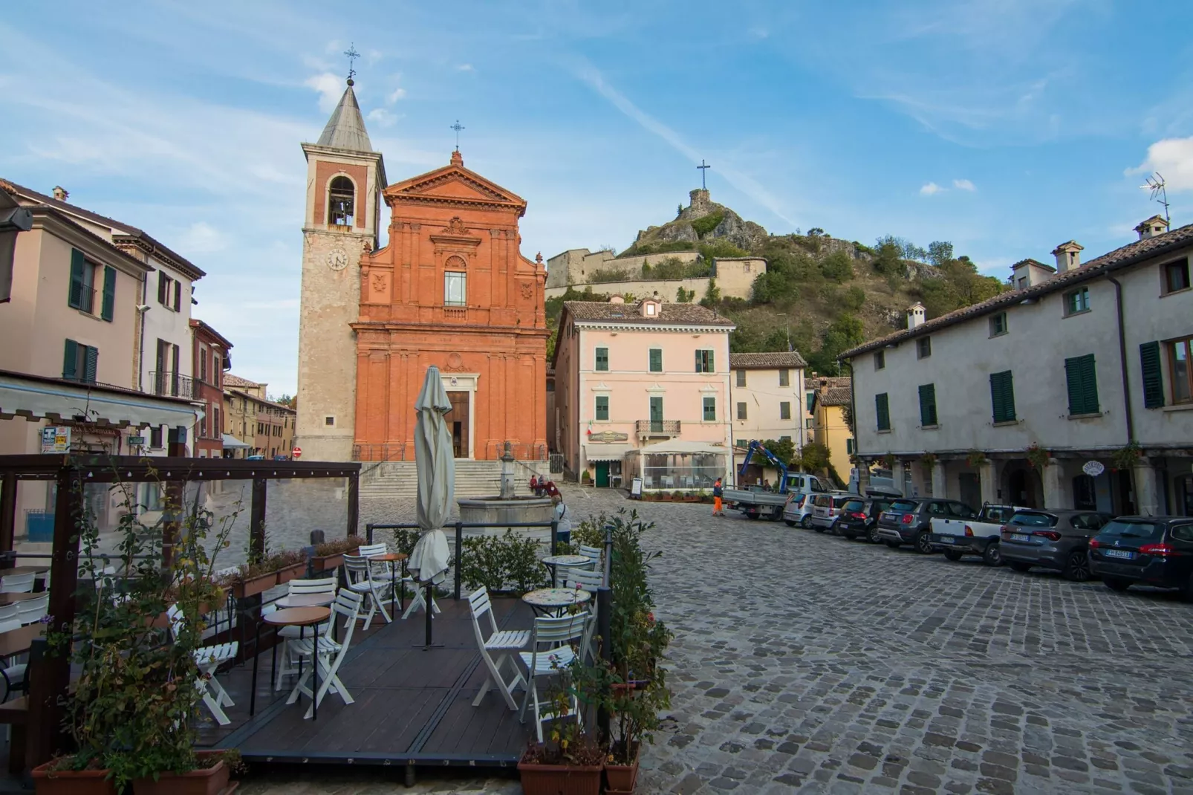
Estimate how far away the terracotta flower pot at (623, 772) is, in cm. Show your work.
Edges: (634, 752), (634, 791)
Real size ≈ 23.8 cm
Size in the image = 791 − 752 = 39 px
Focal length ≈ 660 px
Depth = focal length × real size / size in the image = 660 × 23.8 / 39 = 402.8 cm
